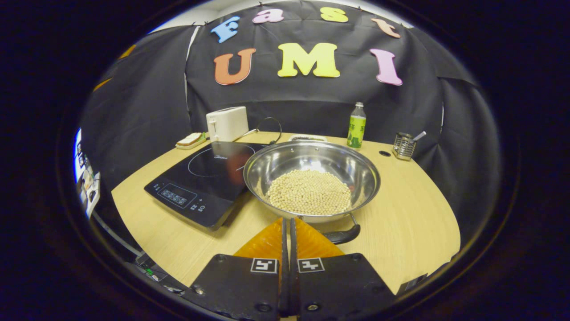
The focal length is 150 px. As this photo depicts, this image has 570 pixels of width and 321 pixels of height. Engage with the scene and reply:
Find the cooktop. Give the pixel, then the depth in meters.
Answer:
[209,183], 0.263 meters

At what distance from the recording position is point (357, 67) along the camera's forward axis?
1.800ft

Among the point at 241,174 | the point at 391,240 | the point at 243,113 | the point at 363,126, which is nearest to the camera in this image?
the point at 391,240

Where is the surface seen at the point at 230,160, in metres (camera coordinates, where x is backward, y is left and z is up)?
(-0.358, 0.148, 0.011)

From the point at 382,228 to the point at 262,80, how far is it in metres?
0.922

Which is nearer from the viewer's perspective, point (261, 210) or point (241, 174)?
point (261, 210)

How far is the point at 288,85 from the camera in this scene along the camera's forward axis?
0.702 meters

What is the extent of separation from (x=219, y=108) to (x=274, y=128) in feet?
1.322

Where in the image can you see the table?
(414, 223)

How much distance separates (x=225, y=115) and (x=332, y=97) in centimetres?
56.2

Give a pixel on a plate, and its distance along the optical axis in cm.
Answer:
(192, 145), 54.5 cm

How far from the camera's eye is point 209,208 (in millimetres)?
200

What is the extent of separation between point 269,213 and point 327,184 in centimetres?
14.9

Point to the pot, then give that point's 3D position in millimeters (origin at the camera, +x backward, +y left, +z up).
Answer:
[311, 180], at (-326, -60, -45)

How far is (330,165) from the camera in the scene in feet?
1.175

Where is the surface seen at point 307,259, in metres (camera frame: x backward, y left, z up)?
(-0.068, -0.013, -0.066)

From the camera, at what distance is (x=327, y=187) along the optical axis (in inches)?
11.92

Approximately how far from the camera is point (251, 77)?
2.290 feet

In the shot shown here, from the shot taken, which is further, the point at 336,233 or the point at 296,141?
the point at 296,141

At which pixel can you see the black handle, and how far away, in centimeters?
[340, 235], 13.4 centimeters

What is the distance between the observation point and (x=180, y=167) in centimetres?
31.1

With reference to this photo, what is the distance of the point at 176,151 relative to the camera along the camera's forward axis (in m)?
0.533
